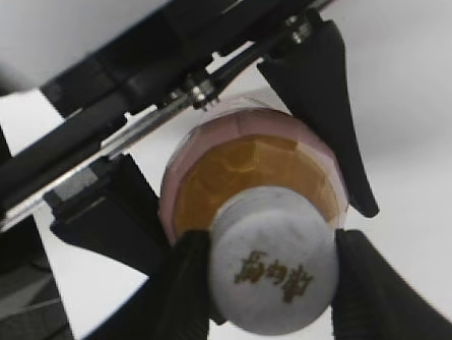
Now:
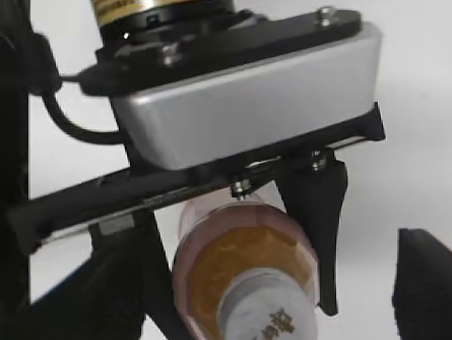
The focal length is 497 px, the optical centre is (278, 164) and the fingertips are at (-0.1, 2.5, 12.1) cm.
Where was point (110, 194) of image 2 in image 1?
[50, 149]
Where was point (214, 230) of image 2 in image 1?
[192, 156]
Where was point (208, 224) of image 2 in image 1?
[185, 151]
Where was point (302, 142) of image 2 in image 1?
[266, 10]
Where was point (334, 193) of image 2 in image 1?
[331, 64]
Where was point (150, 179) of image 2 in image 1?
[91, 115]
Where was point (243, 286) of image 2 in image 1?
[229, 214]
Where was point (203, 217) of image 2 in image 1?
[182, 145]
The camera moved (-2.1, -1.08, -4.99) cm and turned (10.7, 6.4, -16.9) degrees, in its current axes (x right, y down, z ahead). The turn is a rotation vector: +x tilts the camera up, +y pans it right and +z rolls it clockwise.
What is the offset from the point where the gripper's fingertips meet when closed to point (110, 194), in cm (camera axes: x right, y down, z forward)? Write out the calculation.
Same point in image 1: (50, 149)
Lens distortion: small
With the camera's turn undone = (50, 149) rotated by (-10.7, -6.4, 16.9) degrees = (-19, 164)
Shift in x = -19 − 110 = -129 px
Pixels from centre = -19 − 278 = -297 px
Depth = (focal length × move right − pixels from centre × move ahead) ÷ shift = (497 × (-2.1) − (-297) × (-4.99)) ÷ (-129) = (-1043.7 − 1482.03) ÷ (-129) = -2525.73 ÷ (-129) = 19.6 cm
Right of the camera = (x − centre x) × depth ÷ focal length = (110 − 278) × 19.6 ÷ 497 = -6.6 cm
Down from the camera = (y − centre y) × depth ÷ focal length = (194 − 164) × 19.6 ÷ 497 = 1.2 cm
From the fingertips = (right, down, depth) − fingertips = (-6.6, 1.2, 19.6) − (-0.1, 2.5, 12.1) = (-6.5, -1.3, 7.5) cm
Between the fingers? no
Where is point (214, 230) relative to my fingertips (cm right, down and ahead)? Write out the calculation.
Same point in image 1: (192, 156)
Lens distortion: small
With the camera's turn undone = (192, 156) rotated by (-10.7, -6.4, 16.9) degrees = (125, 215)
Shift in x = 125 − 214 = -89 px
Pixels from centre = 125 − 278 = -153 px
Depth = (focal length × move right − pixels from centre × move ahead) ÷ shift = (497 × (-2.1) − (-153) × (-4.99)) ÷ (-89) = (-1043.7 − 763.47) ÷ (-89) = -1807.17 ÷ (-89) = 20.3 cm
Right of the camera = (x − centre x) × depth ÷ focal length = (214 − 278) × 20.3 ÷ 497 = -2.6 cm
Down from the camera = (y − centre y) × depth ÷ focal length = (230 − 164) × 20.3 ÷ 497 = 2.7 cm
From the fingertips = (right, down, depth) − fingertips = (-2.6, 2.7, 20.3) − (-0.1, 2.5, 12.1) = (-2.5, 0.2, 8.2) cm
Between the fingers? no
